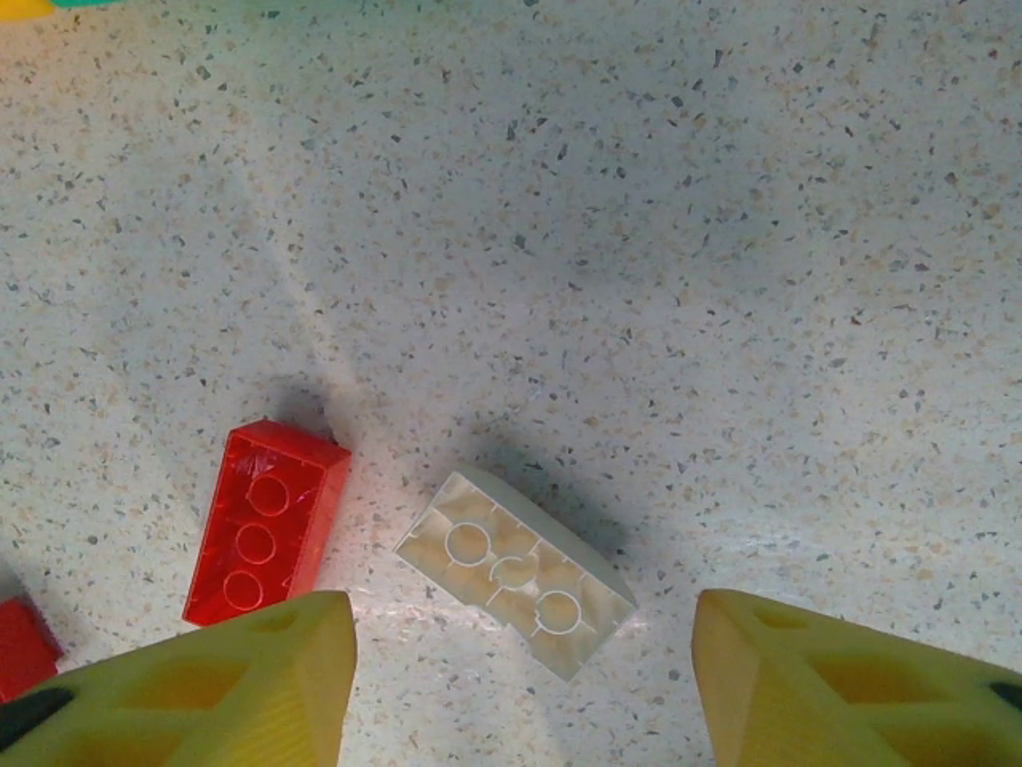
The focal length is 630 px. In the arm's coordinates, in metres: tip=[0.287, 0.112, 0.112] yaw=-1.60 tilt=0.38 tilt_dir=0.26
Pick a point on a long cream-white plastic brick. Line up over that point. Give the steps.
Long cream-white plastic brick: pixel (481, 542)
Spot straight below the gripper: (558, 470)
Offset right in the image ≈ -0.021 m
Offset up in the image ≈ -0.016 m
Image right, in the arm's axes = (cos(yaw), sin(yaw)) = (cos(-1.60), sin(-1.60)) = (-0.029, -1.000)
Image up, in the arm's axes = (-sin(yaw), cos(yaw)) = (1.000, -0.029)
Move = offset right * image right + offset up * image up = -0.021 * (-0.029, -1.000) + (-0.016) * (1.000, -0.029) = (-0.015, 0.021) m
New position = tip + move = (0.287, 0.112) + (-0.015, 0.021) = (0.272, 0.133) m
Distance to move = sqrt((-0.015)^2 + 0.021^2) = 0.026 m
Already lined up (within 0.02 m)? 0.026 >= 0.02, so no
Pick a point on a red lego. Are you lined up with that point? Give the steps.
Red lego: pixel (281, 480)
Spot straight below the gripper: (558, 470)
Offset right in the image ≈ -0.080 m
Offset up in the image ≈ 0.001 m
Image right, in the arm's axes = (cos(yaw), sin(yaw)) = (cos(-1.60), sin(-1.60)) = (-0.029, -1.000)
Image up, in the arm's axes = (-sin(yaw), cos(yaw)) = (1.000, -0.029)
Move = offset right * image right + offset up * image up = -0.080 * (-0.029, -1.000) + 0.001 * (1.000, -0.029) = (0.003, 0.080) m
New position = tip + move = (0.287, 0.112) + (0.003, 0.080) = (0.290, 0.192) m
Distance to move = sqrt(0.003^2 + 0.080^2) = 0.080 m
Lined up (within 0.02 m)? 0.080 >= 0.02, so no
